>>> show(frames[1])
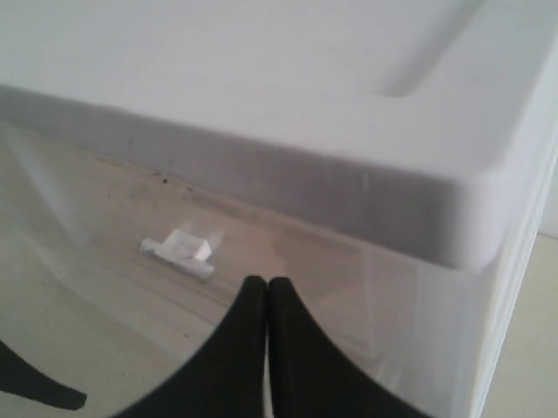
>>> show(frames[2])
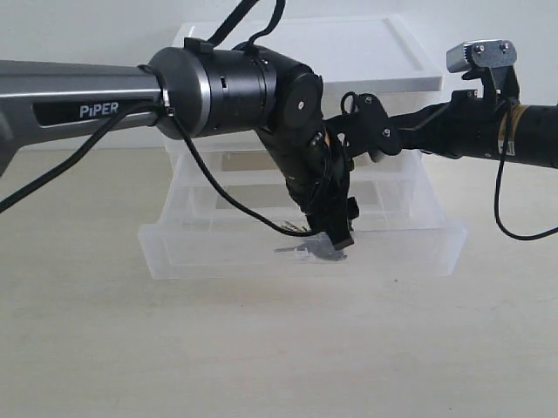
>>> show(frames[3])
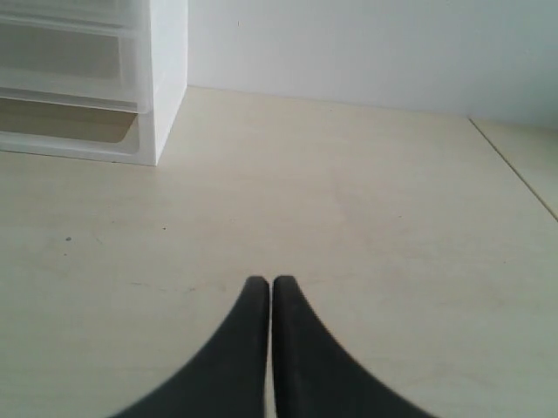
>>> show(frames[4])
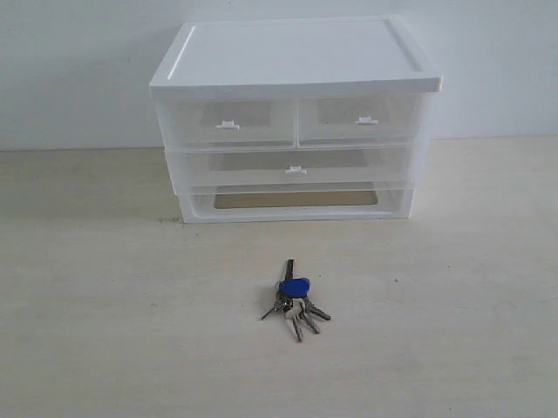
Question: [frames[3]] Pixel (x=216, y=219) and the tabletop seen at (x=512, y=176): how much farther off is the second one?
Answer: approx. 14 centimetres

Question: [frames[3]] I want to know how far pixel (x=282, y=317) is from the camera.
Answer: approx. 9 centimetres

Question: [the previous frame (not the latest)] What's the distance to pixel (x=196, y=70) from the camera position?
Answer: approx. 63 centimetres

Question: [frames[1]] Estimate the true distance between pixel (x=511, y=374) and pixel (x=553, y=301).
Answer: approx. 6 centimetres

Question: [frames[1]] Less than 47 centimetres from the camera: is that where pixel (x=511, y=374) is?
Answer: yep

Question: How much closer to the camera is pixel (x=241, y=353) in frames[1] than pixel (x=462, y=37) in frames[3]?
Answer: 53 centimetres

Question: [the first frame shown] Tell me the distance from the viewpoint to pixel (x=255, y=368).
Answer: approx. 7 centimetres

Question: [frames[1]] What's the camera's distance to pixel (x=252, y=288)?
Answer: approx. 11 centimetres

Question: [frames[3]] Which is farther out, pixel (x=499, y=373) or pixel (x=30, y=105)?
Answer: pixel (x=30, y=105)

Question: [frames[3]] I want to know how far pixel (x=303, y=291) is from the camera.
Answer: approx. 30 centimetres

